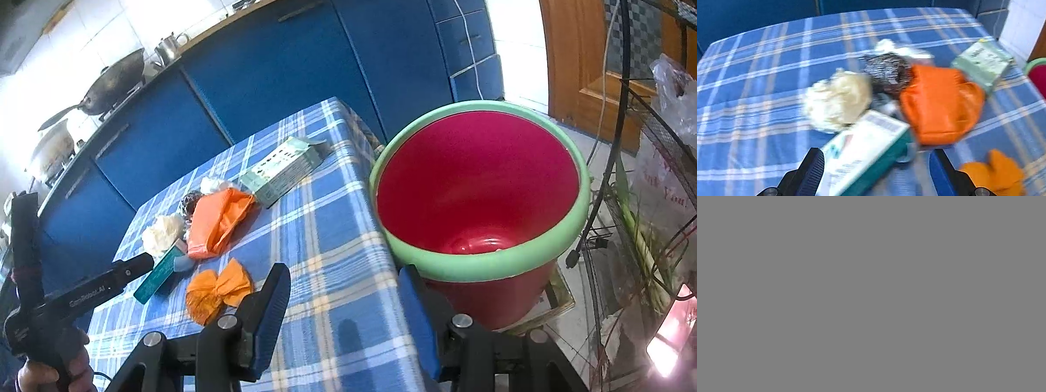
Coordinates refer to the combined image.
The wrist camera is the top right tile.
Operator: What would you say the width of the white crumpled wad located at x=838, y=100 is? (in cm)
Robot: 4.6 centimetres
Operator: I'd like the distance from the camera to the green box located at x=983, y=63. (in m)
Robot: 0.230 metres
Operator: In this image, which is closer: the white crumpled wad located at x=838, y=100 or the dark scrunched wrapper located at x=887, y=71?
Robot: the white crumpled wad
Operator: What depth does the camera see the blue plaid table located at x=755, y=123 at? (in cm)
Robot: 20.5 centimetres
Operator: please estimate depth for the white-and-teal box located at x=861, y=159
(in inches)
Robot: 5.8 inches
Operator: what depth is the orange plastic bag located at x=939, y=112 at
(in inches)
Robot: 7.1 inches
